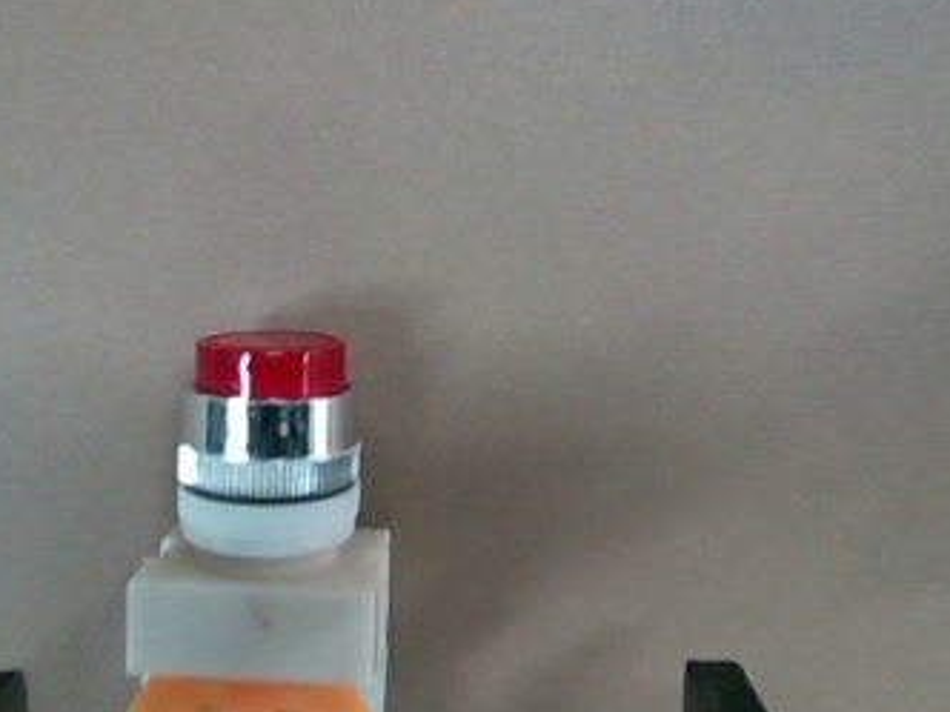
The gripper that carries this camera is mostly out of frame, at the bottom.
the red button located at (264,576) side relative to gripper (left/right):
left
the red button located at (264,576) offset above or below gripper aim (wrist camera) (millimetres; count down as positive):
-17
